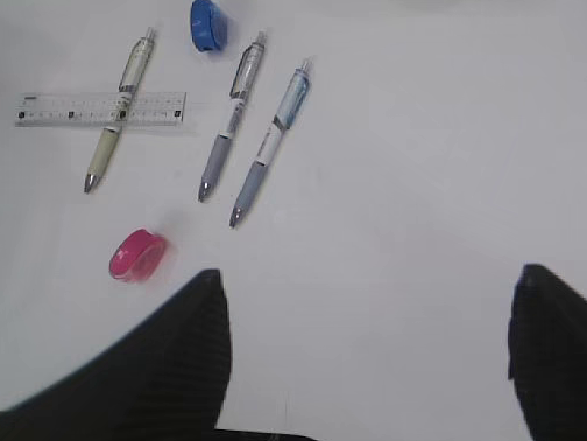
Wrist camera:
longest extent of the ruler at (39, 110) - 6.0 in
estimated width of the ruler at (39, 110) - 1.2 in
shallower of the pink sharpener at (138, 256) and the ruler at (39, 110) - The pink sharpener
